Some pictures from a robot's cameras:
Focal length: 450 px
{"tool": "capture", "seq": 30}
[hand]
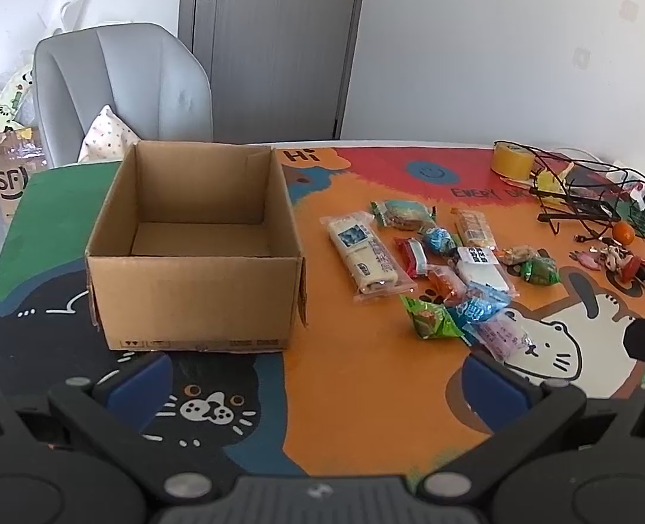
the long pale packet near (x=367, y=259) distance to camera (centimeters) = 44.5
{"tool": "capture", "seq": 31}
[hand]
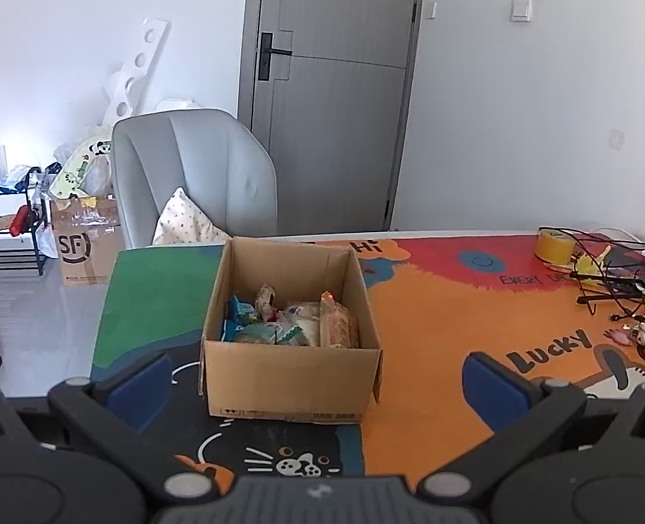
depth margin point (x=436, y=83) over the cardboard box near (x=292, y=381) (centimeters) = 154.2
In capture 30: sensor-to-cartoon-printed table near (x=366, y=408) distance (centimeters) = 33.1
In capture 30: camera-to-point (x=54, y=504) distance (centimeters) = 4.9
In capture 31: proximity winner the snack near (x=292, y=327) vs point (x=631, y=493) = point (x=631, y=493)
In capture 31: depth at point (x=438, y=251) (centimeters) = 81.0
